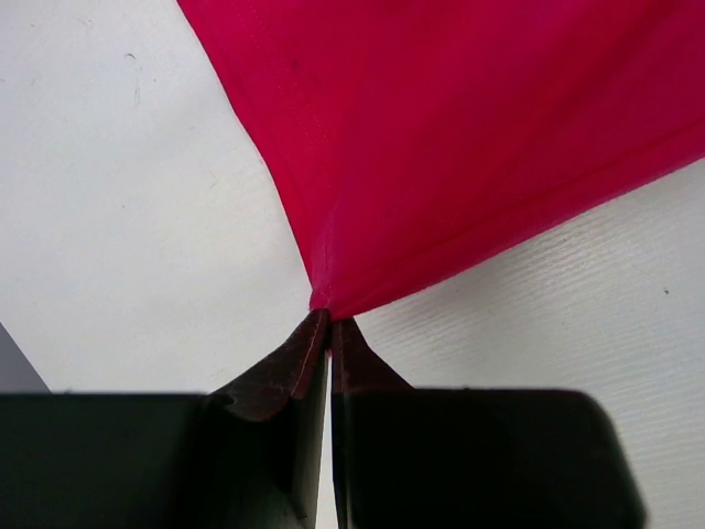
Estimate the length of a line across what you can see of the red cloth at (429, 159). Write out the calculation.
Actual span ~ 16.7 cm
Edges: (264, 159), (695, 159)
Span in pixels = 695 - 264 = 431 px
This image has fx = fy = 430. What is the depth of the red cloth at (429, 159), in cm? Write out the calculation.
Depth = focal length * actual span / span in pixels = 430 * 16.7 / 431 = 16.7 cm
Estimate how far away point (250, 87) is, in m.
0.186
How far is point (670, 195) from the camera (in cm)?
15.7
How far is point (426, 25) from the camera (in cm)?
15.6
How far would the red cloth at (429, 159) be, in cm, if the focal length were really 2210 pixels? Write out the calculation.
Depth = focal length * actual span / span in pixels = 2210 * 16.7 / 431 = 85.6 cm
